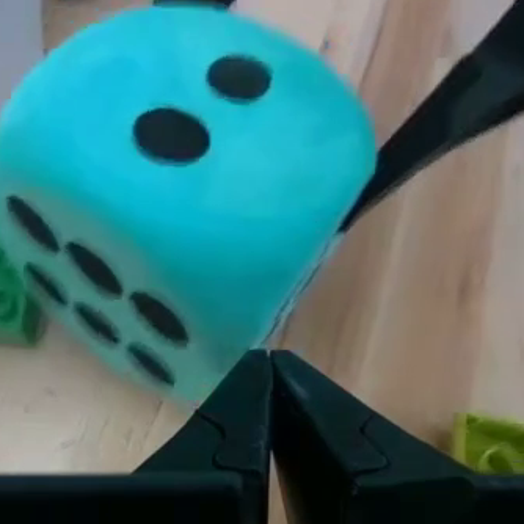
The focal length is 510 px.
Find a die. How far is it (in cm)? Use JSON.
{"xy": [181, 163], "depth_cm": 10.7}
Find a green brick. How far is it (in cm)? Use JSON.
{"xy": [501, 446], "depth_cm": 16.7}
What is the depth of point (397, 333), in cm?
20.2
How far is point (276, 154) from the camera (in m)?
0.11
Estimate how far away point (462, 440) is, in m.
0.16
